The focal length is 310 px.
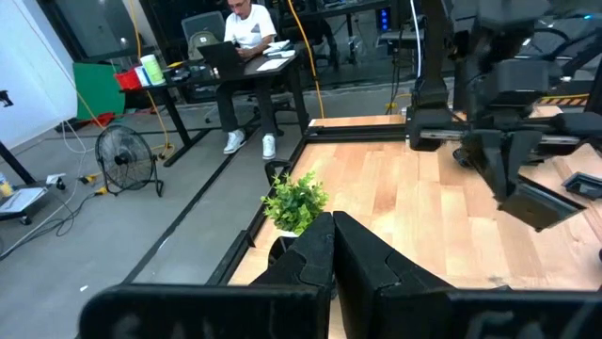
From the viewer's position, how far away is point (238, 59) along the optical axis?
2.181 metres

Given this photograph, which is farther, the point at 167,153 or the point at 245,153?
the point at 167,153

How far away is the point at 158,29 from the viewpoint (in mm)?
3472

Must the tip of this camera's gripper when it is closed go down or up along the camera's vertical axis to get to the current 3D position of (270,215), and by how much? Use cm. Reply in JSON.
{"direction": "down", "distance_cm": 5.6}

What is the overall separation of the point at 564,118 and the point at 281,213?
16.11 inches

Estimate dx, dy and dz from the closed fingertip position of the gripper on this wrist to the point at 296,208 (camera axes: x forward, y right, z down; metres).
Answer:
(0.425, -0.022, 0.043)

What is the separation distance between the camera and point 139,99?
13.382 feet

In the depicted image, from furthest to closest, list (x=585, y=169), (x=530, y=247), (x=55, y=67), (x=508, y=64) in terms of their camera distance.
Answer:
(x=55, y=67) → (x=585, y=169) → (x=530, y=247) → (x=508, y=64)

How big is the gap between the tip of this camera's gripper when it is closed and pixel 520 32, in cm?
36.6

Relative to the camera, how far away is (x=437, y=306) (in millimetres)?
39

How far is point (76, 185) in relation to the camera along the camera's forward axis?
2689 mm

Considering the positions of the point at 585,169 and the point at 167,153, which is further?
the point at 167,153

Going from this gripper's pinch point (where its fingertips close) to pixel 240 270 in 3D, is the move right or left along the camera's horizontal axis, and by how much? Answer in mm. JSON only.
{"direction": "left", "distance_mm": 131}

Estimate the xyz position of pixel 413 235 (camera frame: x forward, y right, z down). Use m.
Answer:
(0.580, 0.210, 0.120)

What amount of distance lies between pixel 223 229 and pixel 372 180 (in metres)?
1.312

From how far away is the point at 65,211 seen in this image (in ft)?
7.772

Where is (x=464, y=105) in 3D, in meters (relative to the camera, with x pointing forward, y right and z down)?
(0.407, 0.216, -0.090)

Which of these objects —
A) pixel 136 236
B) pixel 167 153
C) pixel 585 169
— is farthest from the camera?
pixel 167 153

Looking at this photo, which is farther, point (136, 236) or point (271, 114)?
point (271, 114)

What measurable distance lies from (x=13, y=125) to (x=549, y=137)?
187.11 inches

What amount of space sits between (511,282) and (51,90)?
4780 millimetres

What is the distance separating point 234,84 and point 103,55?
2.346m

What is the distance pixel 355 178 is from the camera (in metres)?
0.773

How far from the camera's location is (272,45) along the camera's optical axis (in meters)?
2.407

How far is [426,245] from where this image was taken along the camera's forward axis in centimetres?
55.5

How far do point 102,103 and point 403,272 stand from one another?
4.329m

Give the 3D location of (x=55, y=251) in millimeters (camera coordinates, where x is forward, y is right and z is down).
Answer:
(1969, -1627, 516)
